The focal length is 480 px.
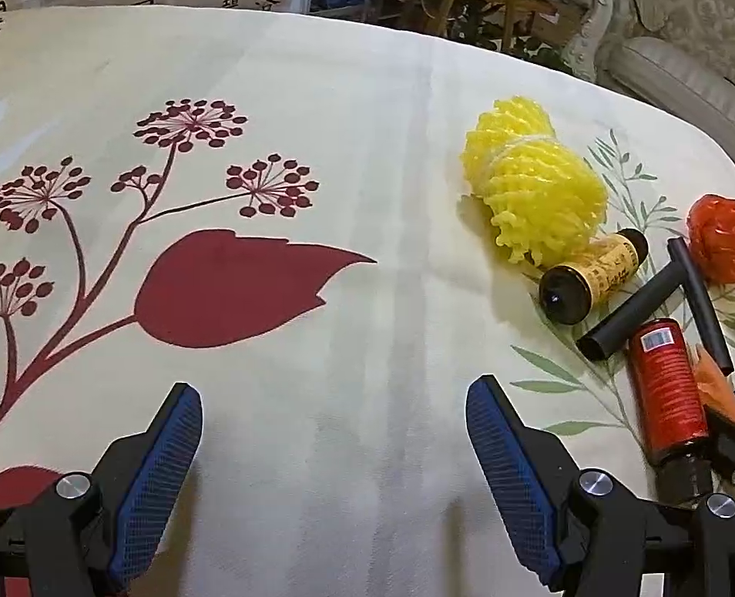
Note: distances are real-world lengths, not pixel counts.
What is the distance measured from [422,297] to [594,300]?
0.066m

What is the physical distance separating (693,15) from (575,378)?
2241mm

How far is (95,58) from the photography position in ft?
0.837

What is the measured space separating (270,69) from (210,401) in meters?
0.222

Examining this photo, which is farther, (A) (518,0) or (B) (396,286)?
(A) (518,0)

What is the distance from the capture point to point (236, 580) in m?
0.104

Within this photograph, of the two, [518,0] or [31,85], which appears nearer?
[31,85]

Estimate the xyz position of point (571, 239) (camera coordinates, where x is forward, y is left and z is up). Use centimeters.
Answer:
(17.5, -8.1, 2.2)

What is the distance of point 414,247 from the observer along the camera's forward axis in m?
0.189

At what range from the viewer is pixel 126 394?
129 millimetres

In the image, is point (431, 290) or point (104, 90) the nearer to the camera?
point (431, 290)

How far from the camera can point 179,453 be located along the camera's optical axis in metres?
0.099

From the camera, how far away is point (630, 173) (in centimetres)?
27.3

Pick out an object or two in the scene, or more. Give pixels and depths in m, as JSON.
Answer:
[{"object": "cream tablecloth", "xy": [327, 124], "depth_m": 0.237}]

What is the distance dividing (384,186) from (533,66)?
25.0 centimetres

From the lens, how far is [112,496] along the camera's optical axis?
0.072m

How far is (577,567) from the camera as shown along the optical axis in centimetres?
6.2

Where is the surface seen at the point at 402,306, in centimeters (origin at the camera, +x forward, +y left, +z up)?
(17.0, -1.3, -0.3)
